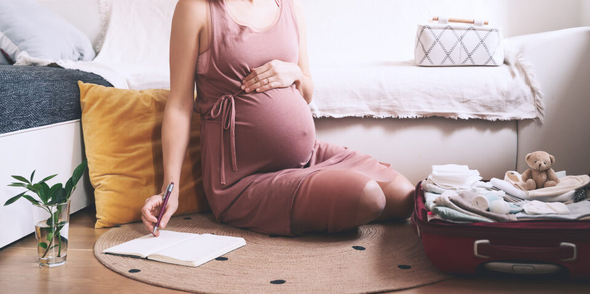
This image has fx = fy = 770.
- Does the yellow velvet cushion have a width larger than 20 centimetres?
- yes
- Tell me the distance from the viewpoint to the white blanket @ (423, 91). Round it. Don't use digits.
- two hundred thirty-six centimetres
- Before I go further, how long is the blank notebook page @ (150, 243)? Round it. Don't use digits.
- twenty-four centimetres
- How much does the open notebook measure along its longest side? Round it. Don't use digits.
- thirty-five centimetres
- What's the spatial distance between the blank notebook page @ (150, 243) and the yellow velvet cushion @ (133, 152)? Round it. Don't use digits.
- thirty-five centimetres
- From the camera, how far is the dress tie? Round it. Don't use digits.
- two hundred five centimetres
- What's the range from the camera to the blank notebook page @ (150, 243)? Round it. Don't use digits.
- one hundred ninety-three centimetres
